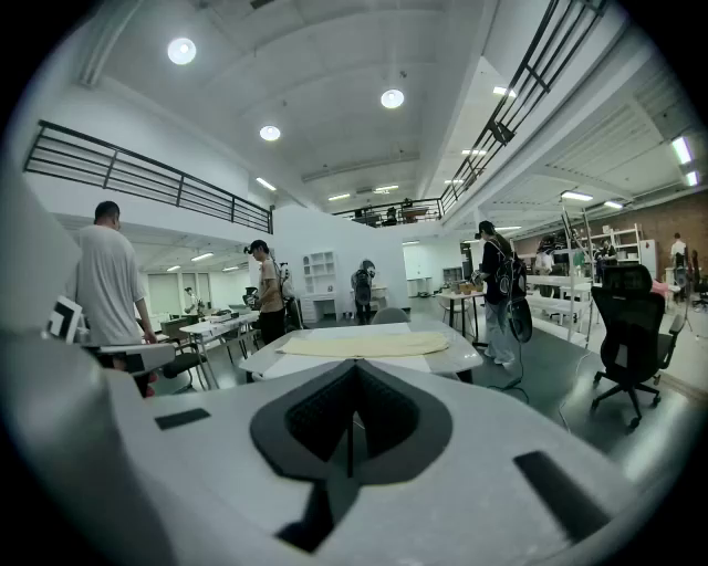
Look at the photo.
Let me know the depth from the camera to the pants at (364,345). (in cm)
roughly 89.4 cm
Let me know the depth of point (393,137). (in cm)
roughly 518.6 cm
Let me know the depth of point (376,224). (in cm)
roughly 637.0 cm
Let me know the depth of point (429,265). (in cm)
roughly 639.6 cm
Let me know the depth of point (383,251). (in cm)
roughly 463.6 cm
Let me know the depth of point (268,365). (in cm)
roughly 74.2 cm
